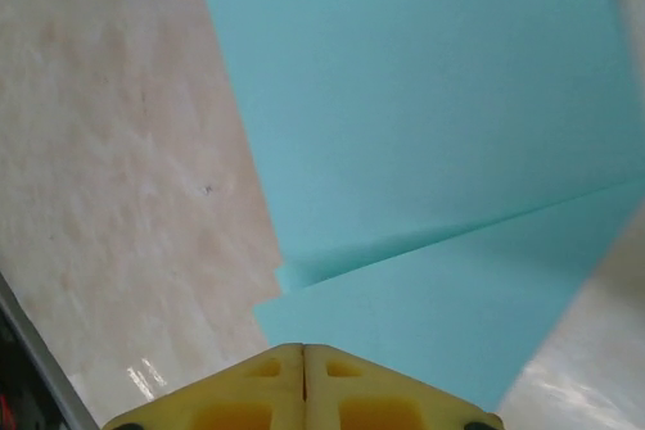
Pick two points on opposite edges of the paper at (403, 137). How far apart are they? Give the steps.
Actual size ≈ 11.4 cm
Endpoints: (256, 164), (641, 96)
Apparent size = √((641 − 256)² + (164 − 96)²) = 391 px
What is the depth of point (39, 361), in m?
0.334
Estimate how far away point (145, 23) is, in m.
0.221
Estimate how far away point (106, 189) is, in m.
0.258
